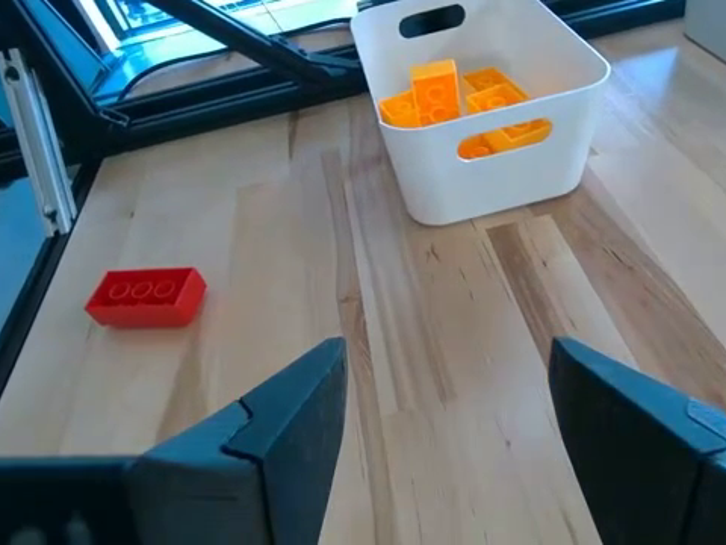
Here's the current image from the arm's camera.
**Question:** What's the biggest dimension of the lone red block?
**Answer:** Approx. 0.071 m.

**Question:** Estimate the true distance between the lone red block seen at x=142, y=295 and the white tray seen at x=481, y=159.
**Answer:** Approx. 0.223 m.

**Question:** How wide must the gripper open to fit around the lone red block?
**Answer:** Approx. 0.039 m.

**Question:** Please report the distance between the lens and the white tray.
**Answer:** Approx. 0.292 m.

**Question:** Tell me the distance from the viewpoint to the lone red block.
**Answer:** Approx. 0.301 m.

